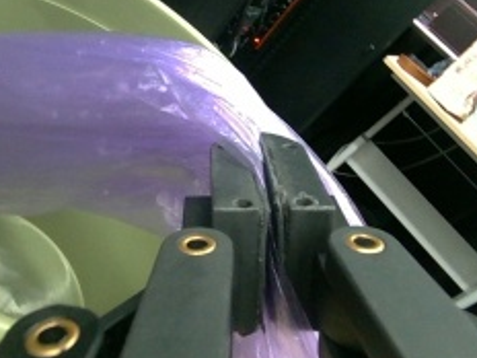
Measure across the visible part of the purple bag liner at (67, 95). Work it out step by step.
Physical size ≈ 5.6 cm
Edges: (54, 210), (75, 33)
Size in the image = √((75 − 54)² + (210 − 33)²) = 178 px
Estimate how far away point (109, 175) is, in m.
0.126
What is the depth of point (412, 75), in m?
1.464
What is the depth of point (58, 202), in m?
0.139
